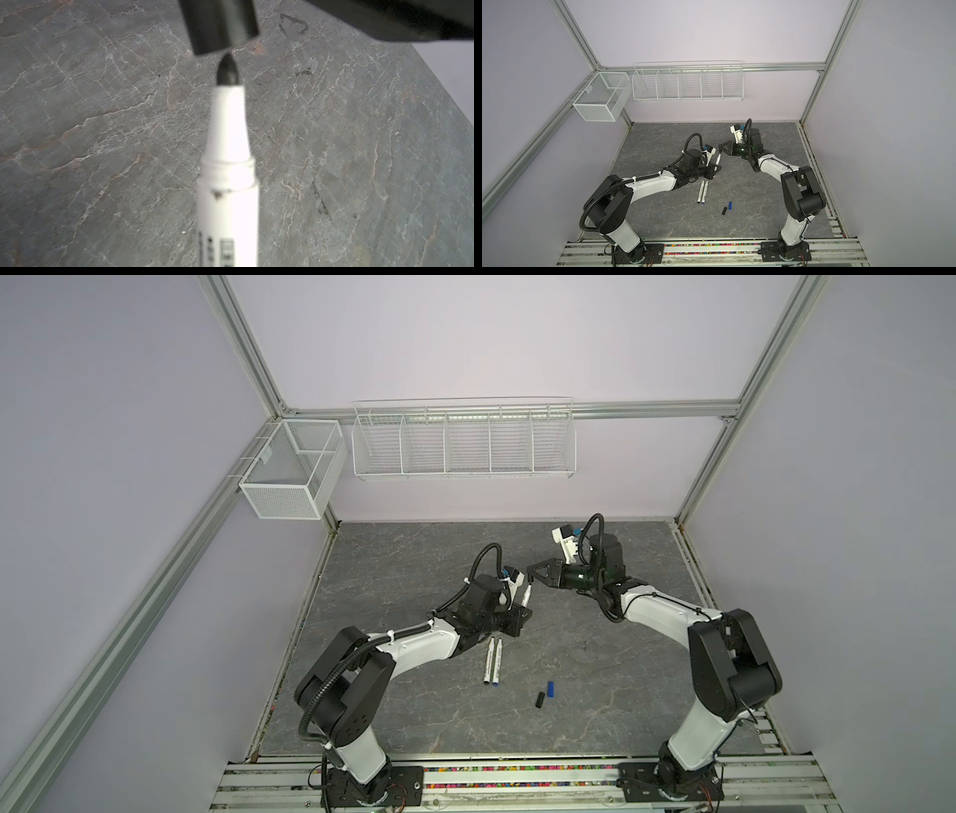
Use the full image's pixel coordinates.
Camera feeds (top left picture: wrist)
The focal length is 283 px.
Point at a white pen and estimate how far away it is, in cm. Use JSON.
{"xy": [228, 187], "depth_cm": 5.6}
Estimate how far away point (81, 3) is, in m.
0.232
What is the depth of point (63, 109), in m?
0.195
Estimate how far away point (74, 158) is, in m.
0.186
